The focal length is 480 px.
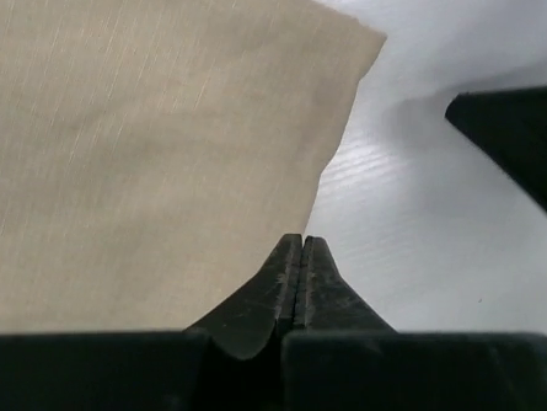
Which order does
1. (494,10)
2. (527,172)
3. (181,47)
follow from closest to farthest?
(527,172) < (181,47) < (494,10)

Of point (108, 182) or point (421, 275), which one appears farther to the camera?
point (421, 275)

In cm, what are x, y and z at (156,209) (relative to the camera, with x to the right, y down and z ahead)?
(-5.7, 0.2, 24.3)

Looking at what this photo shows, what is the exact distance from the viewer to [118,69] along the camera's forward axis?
221 mm

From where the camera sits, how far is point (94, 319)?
0.257 meters

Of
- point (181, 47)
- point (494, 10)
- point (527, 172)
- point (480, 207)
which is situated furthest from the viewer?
point (480, 207)

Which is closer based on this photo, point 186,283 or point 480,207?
point 186,283

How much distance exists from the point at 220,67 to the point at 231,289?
0.116 meters

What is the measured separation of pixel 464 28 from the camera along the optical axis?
0.247 m

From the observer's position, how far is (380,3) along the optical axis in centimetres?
23.5

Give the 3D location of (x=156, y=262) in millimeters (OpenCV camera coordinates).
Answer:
(-58, 29, 251)

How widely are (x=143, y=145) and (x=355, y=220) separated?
0.392 feet

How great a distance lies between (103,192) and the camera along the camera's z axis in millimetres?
237

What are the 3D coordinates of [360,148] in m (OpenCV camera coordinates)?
(0.047, -0.031, 0.257)

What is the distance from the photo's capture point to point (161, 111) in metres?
0.229

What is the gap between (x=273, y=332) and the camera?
0.077 meters

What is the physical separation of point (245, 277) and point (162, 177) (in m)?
0.069

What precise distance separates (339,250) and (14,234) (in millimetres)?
163

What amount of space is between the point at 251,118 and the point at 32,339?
209 millimetres

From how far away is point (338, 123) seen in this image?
0.819ft

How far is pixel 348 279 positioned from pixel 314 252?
16.3cm

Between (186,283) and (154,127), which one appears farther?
(186,283)

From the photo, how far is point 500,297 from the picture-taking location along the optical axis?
1.006 feet
